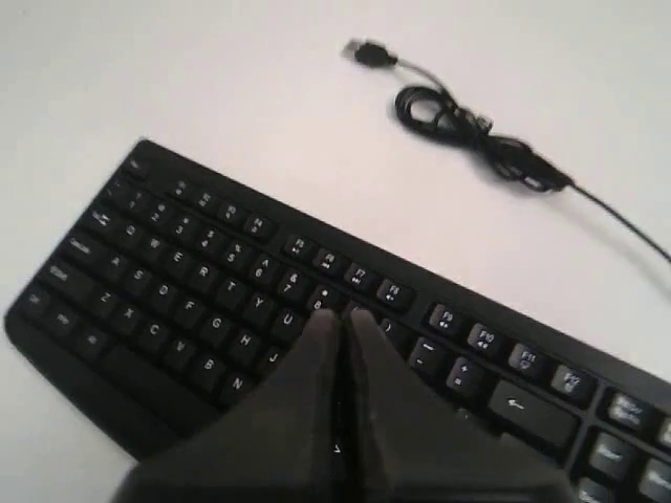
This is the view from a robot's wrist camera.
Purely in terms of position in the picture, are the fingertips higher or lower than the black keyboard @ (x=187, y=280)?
lower
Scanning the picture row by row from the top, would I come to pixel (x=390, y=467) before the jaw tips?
no
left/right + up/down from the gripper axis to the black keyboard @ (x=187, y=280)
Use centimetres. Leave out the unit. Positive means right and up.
(-8.0, -5.0)
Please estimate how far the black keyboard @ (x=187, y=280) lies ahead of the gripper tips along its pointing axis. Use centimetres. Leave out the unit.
15.4
